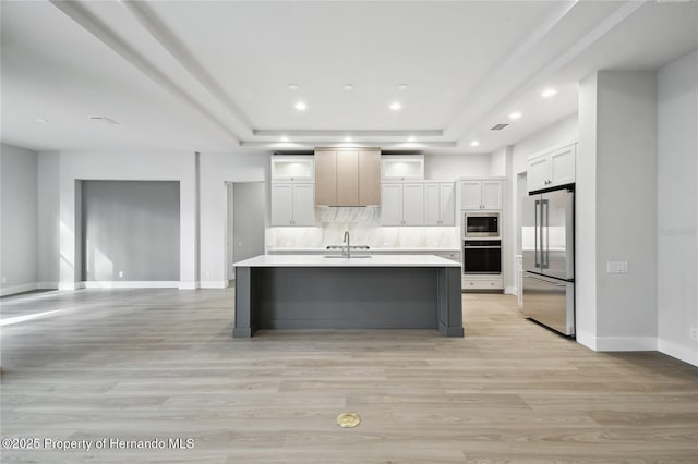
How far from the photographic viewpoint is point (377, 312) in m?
4.40

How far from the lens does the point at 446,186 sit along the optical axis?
7234 millimetres

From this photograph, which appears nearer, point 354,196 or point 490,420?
point 490,420

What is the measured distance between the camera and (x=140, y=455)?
1.95 m

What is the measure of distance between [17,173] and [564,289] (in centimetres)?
958

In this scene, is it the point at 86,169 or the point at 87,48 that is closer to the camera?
the point at 87,48

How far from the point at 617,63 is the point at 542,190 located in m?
1.58

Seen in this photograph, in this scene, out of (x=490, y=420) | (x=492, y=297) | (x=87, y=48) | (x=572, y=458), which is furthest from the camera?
(x=492, y=297)

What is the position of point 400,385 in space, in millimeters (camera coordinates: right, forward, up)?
(411, 2805, -1216)

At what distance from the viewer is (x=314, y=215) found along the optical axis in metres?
7.23

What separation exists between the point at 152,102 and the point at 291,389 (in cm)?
401

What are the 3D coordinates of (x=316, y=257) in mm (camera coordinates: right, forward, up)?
(-436, 4785, -347)

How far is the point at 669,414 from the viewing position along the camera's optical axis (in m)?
2.35

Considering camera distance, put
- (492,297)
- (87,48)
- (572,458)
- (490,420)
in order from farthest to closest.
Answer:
(492,297)
(87,48)
(490,420)
(572,458)

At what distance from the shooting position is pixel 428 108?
211 inches

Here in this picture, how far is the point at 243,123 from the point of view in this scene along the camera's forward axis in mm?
5844

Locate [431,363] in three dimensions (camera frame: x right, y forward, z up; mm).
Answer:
(763, 3275, -1218)

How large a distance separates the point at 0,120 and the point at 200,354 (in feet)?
16.7

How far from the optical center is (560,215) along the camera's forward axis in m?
4.00

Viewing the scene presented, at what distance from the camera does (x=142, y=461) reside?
1.91 m

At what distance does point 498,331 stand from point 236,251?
659 cm

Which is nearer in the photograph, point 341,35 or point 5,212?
point 341,35

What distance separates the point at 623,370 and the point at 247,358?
3382 millimetres
